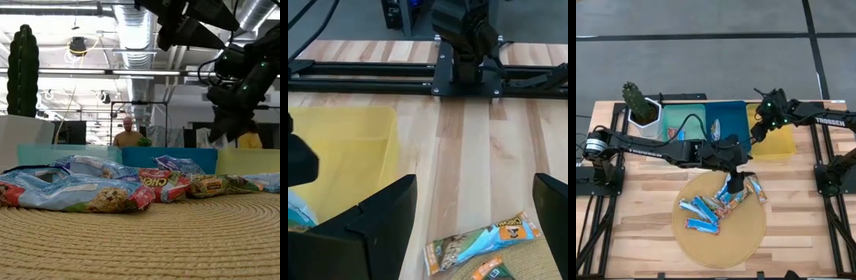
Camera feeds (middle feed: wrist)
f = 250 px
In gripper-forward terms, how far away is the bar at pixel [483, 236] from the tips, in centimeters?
13.7

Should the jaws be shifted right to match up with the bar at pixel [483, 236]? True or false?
true

